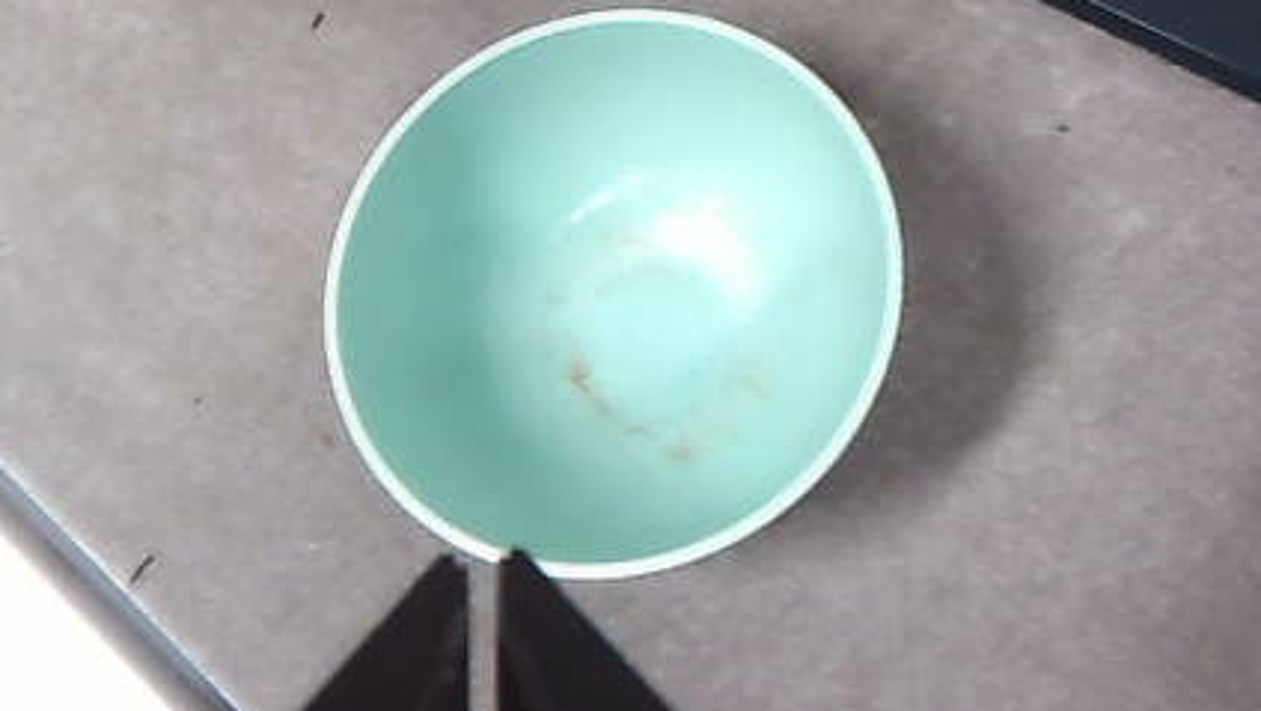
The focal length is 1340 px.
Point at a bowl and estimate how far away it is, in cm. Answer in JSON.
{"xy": [614, 272], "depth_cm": 32.9}
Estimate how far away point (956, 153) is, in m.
0.310
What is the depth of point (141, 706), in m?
0.339
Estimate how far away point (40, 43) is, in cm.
41.5
